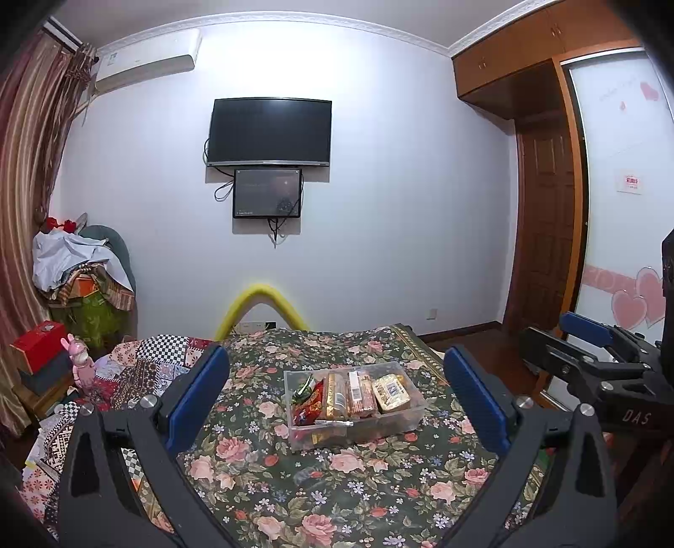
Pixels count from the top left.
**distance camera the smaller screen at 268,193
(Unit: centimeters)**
136.4 cm.

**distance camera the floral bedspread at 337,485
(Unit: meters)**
0.301 m.

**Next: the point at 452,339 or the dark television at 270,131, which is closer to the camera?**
The dark television at 270,131.

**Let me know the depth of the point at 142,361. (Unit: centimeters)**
76.1 cm.

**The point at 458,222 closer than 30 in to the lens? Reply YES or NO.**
NO.

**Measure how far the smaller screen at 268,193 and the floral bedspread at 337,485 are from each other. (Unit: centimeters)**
136.7 cm.

